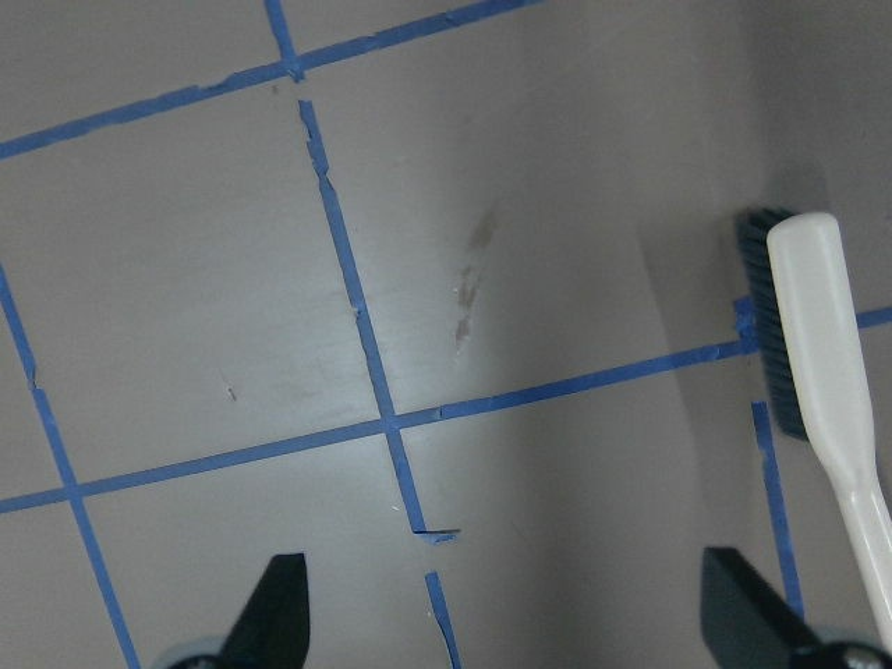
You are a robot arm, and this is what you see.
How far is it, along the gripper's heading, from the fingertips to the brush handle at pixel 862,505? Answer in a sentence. In the pointing direction, the distance still to close between the jaws and the brush handle at pixel 862,505 is 8.1 inches.
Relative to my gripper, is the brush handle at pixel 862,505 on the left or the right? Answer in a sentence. Horizontally, the brush handle at pixel 862,505 is offset from the gripper to the right.
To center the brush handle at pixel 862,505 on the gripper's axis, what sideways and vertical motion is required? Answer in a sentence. To line the gripper up with the brush handle at pixel 862,505 in its own frame, it should move 8.8 inches to the right and 2.5 inches down.
